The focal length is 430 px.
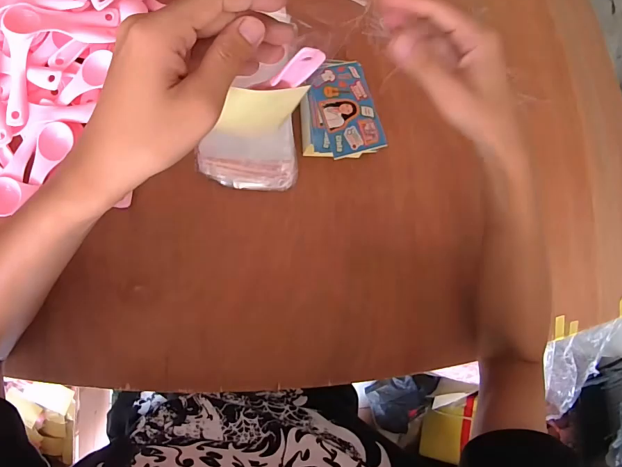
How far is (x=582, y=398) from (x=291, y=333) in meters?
1.000

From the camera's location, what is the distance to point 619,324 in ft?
1.983

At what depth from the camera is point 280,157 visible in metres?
0.393

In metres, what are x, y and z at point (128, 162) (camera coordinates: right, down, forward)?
(-0.089, -0.034, 0.197)

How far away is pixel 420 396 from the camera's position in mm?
1312

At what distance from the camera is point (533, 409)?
1.138 feet

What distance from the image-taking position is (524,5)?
0.571m

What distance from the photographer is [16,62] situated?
290mm

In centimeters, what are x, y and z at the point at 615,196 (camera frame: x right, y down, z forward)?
(52.2, -3.8, 59.4)

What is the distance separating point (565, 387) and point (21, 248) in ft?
2.620

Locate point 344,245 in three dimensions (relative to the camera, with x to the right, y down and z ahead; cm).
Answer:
(3.3, 1.2, 42.4)

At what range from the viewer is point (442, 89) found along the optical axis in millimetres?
262

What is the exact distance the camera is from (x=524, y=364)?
0.373 metres

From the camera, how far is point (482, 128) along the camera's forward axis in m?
0.276

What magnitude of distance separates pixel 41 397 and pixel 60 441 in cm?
15.3
